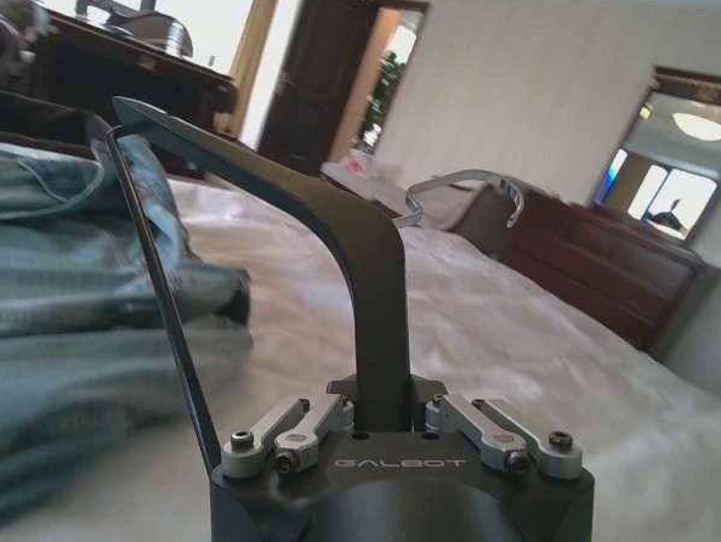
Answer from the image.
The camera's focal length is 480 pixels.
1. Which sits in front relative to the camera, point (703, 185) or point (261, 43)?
point (703, 185)
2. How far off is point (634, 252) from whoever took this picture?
276 cm
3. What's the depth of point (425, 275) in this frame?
122 cm
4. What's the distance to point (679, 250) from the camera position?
260 cm
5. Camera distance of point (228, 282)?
59 cm
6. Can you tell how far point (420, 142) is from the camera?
458 cm
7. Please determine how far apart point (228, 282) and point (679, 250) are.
278 cm
